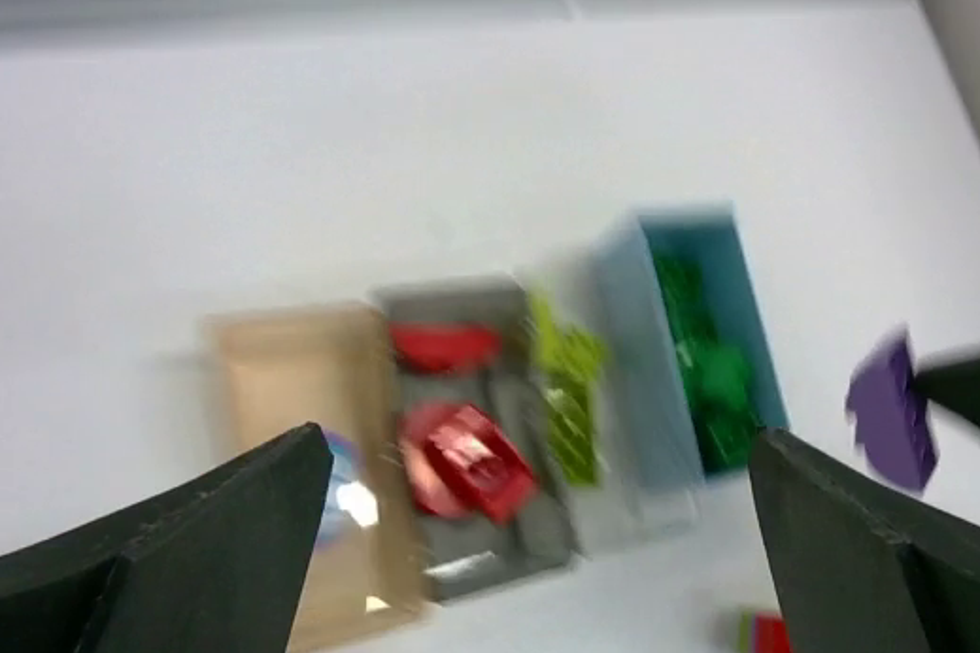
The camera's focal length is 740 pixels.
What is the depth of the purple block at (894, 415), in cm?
29.4
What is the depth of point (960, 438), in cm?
60.4
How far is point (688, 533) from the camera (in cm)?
48.8
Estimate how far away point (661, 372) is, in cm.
43.4
